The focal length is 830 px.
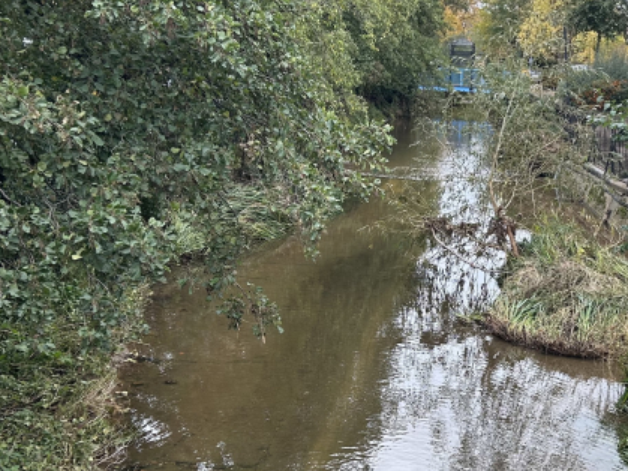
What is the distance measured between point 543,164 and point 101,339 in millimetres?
9877

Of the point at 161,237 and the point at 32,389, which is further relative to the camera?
the point at 32,389

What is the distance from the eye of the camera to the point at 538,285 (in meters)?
10.8

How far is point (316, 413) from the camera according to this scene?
8366 millimetres

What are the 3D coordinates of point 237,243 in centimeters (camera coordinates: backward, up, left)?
(-654, -7, 57)

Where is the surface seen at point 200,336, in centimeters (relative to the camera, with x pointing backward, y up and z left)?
(-1063, -126, 139)

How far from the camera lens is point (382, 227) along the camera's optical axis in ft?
53.2

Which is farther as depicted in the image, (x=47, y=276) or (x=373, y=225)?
(x=373, y=225)

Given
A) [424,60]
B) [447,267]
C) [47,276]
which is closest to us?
[47,276]

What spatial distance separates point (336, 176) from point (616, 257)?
6.12 metres

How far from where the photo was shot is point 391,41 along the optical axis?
23629 millimetres

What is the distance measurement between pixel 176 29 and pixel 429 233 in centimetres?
985

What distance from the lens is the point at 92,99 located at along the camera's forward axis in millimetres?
5615

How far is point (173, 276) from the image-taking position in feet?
41.4

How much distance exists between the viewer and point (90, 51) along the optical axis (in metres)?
5.77

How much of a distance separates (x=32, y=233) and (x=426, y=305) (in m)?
7.87

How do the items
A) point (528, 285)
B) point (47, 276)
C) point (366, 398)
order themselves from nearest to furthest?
point (47, 276), point (366, 398), point (528, 285)

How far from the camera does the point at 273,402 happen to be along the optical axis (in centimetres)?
858

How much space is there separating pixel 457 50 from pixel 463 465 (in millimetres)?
45627

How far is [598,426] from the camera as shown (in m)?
8.08

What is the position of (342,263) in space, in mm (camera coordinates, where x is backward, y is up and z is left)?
(-14504, -482, -510)

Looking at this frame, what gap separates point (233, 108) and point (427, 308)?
6582mm

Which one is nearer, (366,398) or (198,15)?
(198,15)
